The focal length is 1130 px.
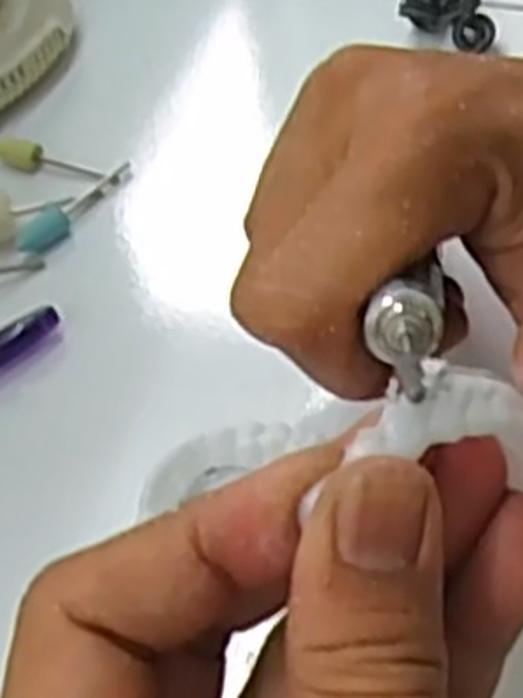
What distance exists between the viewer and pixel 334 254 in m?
0.21

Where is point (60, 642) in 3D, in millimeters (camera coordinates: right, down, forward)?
(-30, 43, 180)

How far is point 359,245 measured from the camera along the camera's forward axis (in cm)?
21.5

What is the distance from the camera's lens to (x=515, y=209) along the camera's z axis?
230mm

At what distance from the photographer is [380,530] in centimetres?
17.4

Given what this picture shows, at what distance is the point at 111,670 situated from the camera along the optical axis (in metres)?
0.18

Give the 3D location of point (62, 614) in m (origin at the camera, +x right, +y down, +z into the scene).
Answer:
(-0.030, 0.039, 0.181)

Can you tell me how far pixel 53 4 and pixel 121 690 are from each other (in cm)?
31.8

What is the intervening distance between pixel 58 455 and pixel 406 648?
7.69 inches

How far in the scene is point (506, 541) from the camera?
0.633 ft

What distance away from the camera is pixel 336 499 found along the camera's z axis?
0.17m

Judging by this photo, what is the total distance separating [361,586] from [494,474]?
0.115 feet

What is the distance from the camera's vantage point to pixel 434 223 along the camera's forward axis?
219 millimetres

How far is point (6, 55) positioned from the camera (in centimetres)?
41.6

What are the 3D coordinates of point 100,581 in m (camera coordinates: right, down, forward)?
(-0.024, 0.035, 0.182)
